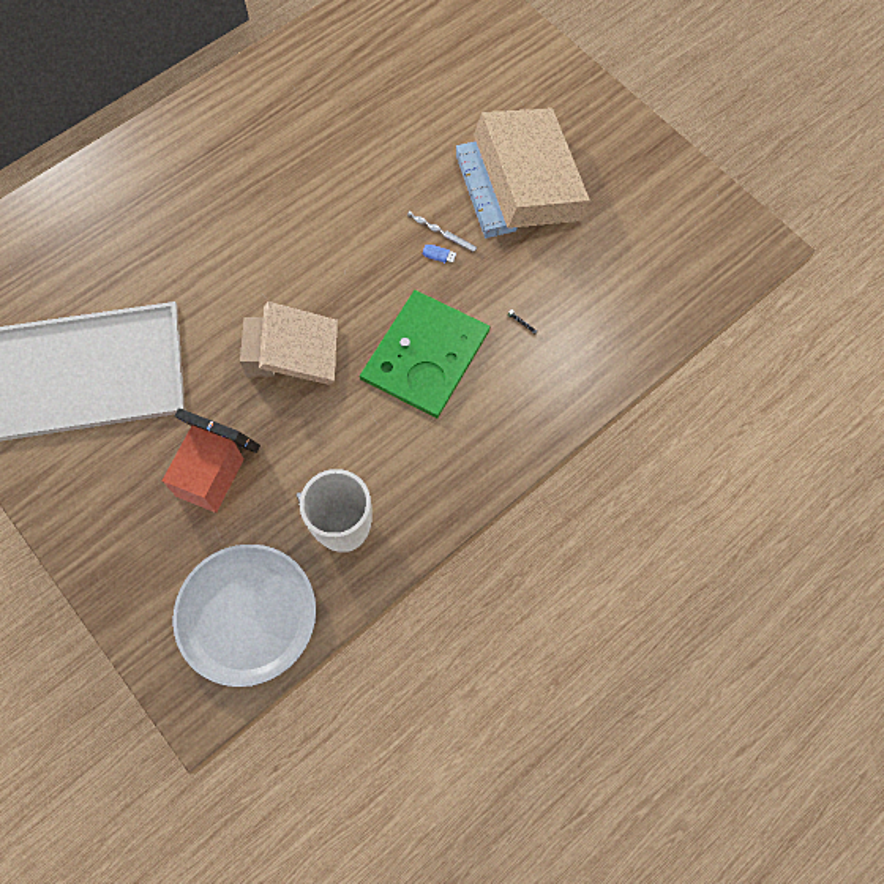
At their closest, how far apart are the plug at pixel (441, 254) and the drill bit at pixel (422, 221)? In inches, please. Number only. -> 0.6
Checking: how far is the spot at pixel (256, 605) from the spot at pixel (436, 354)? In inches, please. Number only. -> 14.5
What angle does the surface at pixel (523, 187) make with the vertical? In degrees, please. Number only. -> 77
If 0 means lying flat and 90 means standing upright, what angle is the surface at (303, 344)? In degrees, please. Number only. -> 30
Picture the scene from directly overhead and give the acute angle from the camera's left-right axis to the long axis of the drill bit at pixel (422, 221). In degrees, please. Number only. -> 32
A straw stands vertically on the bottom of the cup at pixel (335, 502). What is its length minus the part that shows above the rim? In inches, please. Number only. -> 3.8
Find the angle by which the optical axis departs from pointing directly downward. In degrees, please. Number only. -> 21
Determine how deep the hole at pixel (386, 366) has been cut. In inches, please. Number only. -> 0.4
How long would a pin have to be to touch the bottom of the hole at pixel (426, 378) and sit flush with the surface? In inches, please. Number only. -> 0.2
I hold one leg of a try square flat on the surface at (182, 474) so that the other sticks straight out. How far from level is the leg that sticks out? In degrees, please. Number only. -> 90
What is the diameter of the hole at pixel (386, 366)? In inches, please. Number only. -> 0.6
